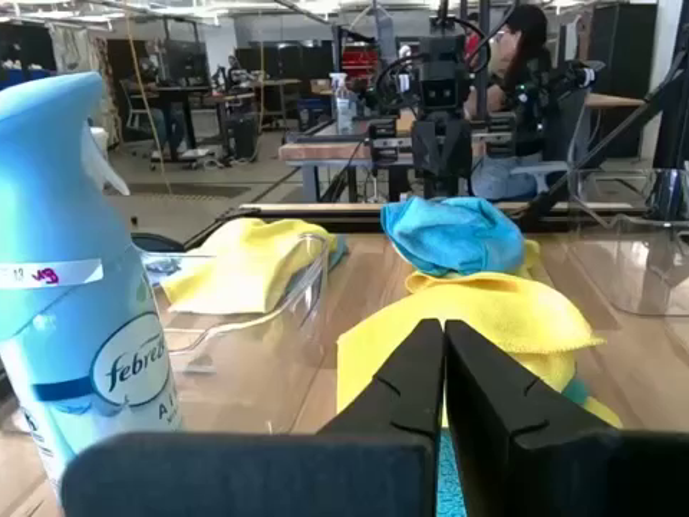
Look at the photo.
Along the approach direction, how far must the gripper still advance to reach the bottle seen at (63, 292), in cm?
About 5.8 cm along the axis.
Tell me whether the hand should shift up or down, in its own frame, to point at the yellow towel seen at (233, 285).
To aim directly at the yellow towel seen at (233, 285), the end effector must shift, in its own frame, down.
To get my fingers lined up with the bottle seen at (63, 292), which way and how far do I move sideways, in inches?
Roughly 5.3 in to the left for the bottle seen at (63, 292).
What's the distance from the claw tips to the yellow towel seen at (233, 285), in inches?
The gap is 17.6 in.
